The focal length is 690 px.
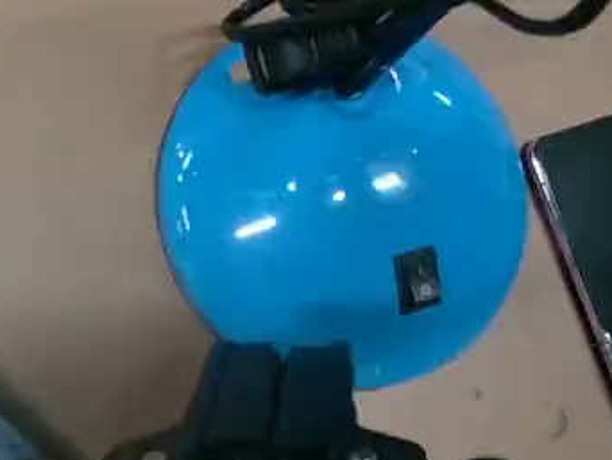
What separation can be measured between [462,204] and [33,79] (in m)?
0.160

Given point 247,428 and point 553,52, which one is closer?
point 247,428

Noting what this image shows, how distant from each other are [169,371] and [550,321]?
14.7cm

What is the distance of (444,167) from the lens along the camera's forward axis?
262 mm

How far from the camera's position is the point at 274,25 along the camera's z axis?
191 mm

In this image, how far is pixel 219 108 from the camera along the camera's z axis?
0.776 feet

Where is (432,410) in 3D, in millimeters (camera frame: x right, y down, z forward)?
(46, 64, 255)

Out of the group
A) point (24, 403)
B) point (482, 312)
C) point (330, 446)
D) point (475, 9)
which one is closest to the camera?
point (330, 446)

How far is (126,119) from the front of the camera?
0.239 meters

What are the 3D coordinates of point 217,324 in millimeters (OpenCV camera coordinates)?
(-29, 31, 232)

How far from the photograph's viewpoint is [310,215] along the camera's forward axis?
0.814 ft

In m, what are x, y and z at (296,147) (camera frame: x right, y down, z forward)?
(-0.003, -0.030, 0.245)

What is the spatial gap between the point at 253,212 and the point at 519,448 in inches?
5.20

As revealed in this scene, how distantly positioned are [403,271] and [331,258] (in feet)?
0.112

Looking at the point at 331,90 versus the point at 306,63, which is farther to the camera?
the point at 331,90

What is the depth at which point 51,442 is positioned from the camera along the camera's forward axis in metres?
0.220

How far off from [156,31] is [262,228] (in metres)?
0.081

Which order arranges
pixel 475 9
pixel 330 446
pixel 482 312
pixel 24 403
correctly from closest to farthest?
pixel 330 446 → pixel 24 403 → pixel 482 312 → pixel 475 9

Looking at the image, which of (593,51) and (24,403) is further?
(593,51)

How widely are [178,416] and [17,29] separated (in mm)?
141

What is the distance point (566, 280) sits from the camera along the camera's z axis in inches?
10.93

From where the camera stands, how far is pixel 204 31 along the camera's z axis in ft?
0.824

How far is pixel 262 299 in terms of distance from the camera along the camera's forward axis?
237mm
